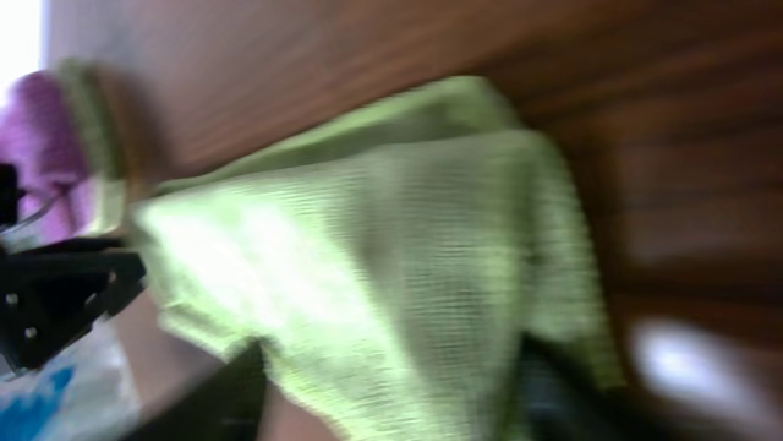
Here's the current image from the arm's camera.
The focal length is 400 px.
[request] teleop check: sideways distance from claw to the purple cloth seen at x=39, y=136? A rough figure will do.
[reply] The side offset from the fingertips to the purple cloth works out to 12 inches to the left.
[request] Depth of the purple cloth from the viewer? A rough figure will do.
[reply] In camera coordinates, the purple cloth has a depth of 14 inches.
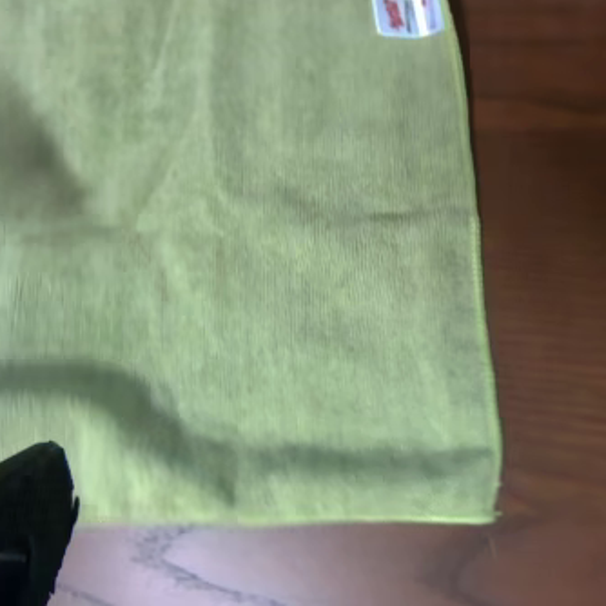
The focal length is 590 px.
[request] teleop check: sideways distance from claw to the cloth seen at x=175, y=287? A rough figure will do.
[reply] The side offset from the fingertips to the cloth seen at x=175, y=287 works out to 4 inches to the left.
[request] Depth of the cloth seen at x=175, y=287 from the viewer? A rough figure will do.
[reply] In camera coordinates, the cloth seen at x=175, y=287 has a depth of 12 inches.
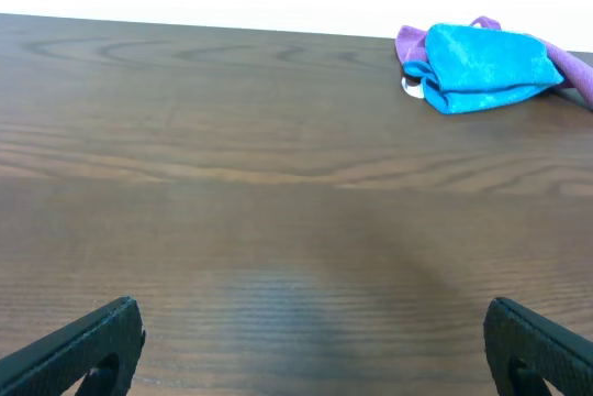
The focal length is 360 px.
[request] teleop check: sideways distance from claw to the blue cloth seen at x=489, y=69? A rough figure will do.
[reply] The side offset from the fingertips to the blue cloth works out to 8 inches to the right.
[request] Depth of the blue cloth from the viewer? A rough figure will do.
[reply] In camera coordinates, the blue cloth has a depth of 16 inches.
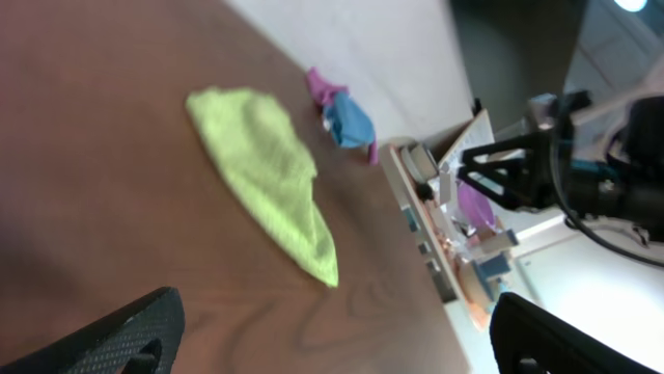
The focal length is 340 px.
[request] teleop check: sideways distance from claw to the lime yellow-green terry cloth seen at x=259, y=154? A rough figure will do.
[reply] The side offset from the fingertips to the lime yellow-green terry cloth works out to 4 inches to the left.
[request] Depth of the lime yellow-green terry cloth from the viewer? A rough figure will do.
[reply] In camera coordinates, the lime yellow-green terry cloth has a depth of 17 inches.
